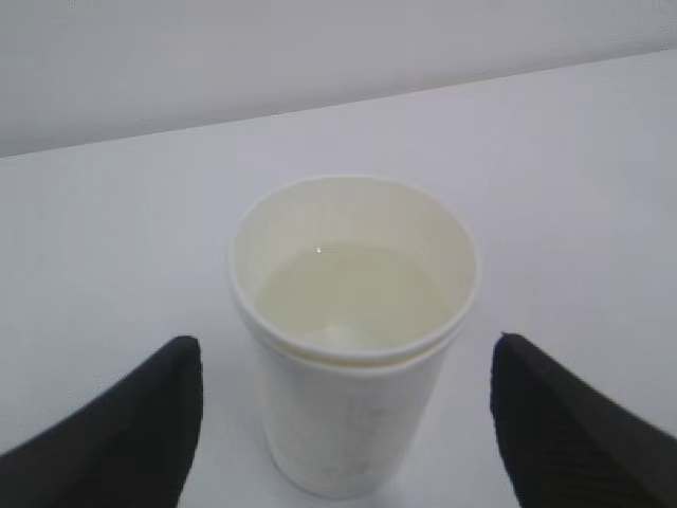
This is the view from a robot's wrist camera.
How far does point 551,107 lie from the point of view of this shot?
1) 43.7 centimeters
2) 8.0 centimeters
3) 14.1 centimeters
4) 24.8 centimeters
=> 1)
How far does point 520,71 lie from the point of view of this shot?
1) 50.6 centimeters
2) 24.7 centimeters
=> 1)
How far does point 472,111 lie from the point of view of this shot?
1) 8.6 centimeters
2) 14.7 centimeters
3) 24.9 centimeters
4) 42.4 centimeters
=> 4)
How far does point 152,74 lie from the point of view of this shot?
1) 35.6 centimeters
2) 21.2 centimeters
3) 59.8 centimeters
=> 1)
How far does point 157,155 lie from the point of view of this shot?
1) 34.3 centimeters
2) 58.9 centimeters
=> 1)
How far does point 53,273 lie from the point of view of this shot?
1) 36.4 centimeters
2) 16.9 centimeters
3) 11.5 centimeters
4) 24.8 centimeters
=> 4)
